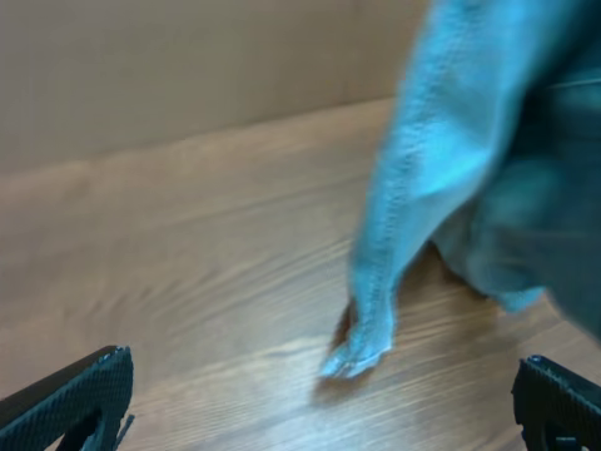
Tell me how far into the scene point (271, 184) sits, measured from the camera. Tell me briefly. Close to 24 inches.
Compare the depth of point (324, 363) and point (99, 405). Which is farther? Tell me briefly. Point (324, 363), I'd say.
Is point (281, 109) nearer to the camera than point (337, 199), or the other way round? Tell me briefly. Point (337, 199) is nearer the lens.
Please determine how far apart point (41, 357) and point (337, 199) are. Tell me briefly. roughly 16 inches
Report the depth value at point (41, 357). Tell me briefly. The camera is 19 inches from point (41, 357).
